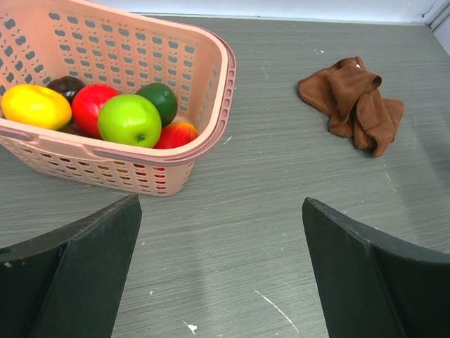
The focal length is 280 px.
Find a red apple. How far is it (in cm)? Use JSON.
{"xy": [89, 100], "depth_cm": 37.6}
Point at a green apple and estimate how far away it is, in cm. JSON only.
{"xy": [129, 117], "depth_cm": 33.0}
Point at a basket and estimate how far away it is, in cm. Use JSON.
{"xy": [52, 39], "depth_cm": 37.9}
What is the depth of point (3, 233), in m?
0.36
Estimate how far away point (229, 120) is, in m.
0.51
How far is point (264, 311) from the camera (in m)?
0.38
